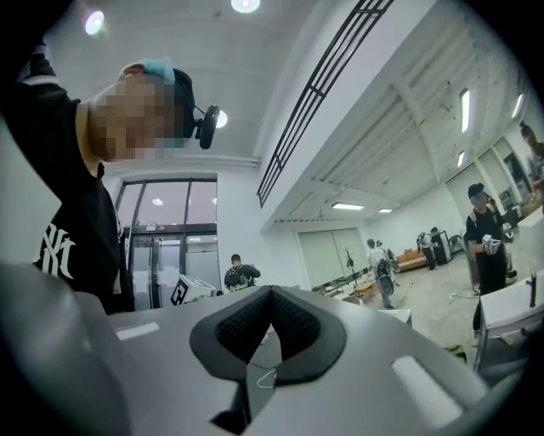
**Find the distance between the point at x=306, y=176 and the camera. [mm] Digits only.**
1769

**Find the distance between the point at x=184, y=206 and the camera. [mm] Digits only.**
3434

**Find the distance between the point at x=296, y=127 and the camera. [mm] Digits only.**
1987

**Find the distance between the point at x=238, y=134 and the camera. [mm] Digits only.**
3384

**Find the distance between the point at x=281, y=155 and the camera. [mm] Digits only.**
2577

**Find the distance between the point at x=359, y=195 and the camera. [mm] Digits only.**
3092

